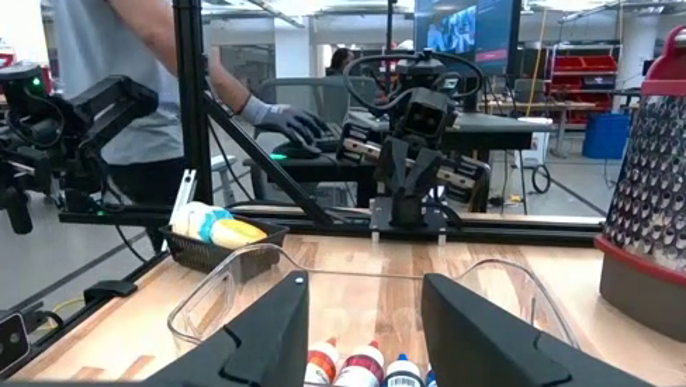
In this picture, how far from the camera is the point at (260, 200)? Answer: 96.7 centimetres
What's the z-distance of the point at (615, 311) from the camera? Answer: 53.4 centimetres
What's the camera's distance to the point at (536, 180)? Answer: 487.7 centimetres
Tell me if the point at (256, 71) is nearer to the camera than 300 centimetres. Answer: No
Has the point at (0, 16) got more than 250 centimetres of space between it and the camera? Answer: Yes
